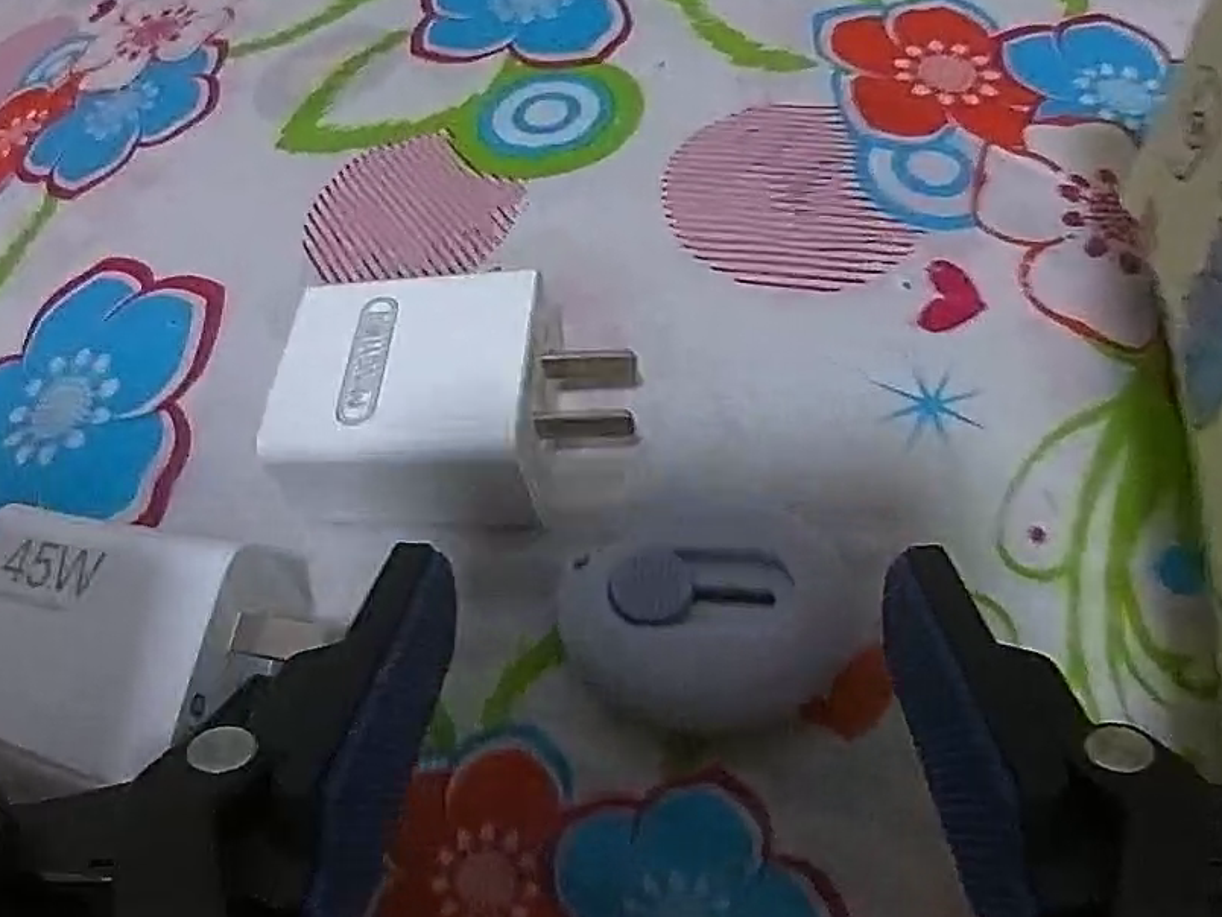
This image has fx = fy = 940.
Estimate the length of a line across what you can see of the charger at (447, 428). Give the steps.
Actual span: about 4.3 cm
Endpoints: (442, 276), (451, 526)
Span in the image = sqrt((451 - 442)^2 + (526 - 276)^2) = 250 px
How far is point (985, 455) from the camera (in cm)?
15.7
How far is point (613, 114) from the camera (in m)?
0.230
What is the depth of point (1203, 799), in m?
0.063
